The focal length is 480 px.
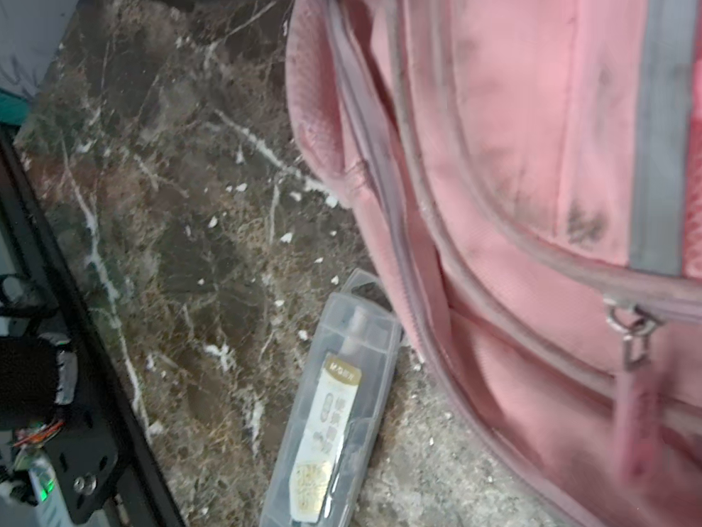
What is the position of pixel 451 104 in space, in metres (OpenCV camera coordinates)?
(0.025, -0.035, 0.115)

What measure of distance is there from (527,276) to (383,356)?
0.379 ft

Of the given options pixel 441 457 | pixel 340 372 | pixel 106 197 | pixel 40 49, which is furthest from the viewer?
pixel 40 49

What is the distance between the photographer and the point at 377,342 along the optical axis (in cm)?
22.4

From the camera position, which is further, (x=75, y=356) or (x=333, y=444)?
(x=75, y=356)

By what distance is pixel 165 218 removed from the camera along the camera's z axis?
1.213 ft

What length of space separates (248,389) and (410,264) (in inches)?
6.50

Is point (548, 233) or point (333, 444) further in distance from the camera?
point (333, 444)

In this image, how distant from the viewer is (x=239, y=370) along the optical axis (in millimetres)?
296

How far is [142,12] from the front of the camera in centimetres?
44.1

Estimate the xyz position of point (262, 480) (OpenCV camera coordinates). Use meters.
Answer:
(-0.047, 0.112, 0.270)

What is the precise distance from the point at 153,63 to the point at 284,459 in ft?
1.033

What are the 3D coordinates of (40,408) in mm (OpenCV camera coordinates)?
(-211, 96, 375)

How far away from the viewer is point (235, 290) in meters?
0.310

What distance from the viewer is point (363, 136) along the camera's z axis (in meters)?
0.177

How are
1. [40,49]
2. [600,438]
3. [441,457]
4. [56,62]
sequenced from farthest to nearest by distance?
[40,49], [56,62], [441,457], [600,438]

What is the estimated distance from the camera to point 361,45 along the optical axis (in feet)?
0.566

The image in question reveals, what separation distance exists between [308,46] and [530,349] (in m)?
0.144

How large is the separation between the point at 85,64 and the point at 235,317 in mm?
310

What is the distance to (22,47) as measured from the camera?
0.562m

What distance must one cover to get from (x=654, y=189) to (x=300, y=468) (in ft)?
0.649

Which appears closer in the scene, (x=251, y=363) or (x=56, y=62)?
(x=251, y=363)

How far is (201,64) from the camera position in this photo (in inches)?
14.76
